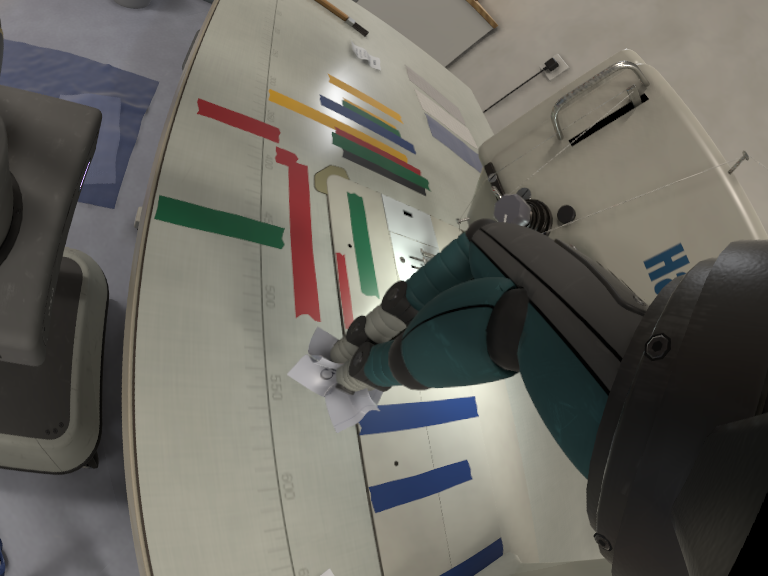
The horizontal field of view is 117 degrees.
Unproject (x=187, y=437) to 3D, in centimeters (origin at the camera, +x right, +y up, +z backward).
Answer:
(-8.5, -6.4, -13.9)

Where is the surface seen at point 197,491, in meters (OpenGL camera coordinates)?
(-0.079, -0.086, -0.131)

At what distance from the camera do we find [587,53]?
92.0 cm

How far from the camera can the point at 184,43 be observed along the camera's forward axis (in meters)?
1.222

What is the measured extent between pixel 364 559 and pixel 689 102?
1.162 m

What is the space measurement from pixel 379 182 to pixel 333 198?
0.068 metres

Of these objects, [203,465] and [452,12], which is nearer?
[203,465]

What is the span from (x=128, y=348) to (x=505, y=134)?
0.777ft

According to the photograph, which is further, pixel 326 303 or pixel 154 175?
pixel 326 303

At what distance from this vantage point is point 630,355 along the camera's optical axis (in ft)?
0.149

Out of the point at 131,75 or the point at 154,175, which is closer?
the point at 154,175

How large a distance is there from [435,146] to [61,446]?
0.712 m

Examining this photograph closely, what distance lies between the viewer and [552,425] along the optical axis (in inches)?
2.39

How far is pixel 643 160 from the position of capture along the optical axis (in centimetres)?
14.7

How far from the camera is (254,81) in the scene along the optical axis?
26.2 cm

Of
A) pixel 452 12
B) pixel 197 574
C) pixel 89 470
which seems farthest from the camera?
pixel 452 12

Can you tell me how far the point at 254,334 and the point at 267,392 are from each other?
1.19 inches

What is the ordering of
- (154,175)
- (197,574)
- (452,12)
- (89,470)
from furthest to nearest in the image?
(452,12)
(89,470)
(154,175)
(197,574)

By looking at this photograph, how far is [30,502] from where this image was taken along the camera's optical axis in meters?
0.434

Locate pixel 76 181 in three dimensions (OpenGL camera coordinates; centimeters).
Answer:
(-31.5, 10.9, -28.5)

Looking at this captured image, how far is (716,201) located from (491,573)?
0.885 ft

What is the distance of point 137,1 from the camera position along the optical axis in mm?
1051

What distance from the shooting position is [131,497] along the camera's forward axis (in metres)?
0.117
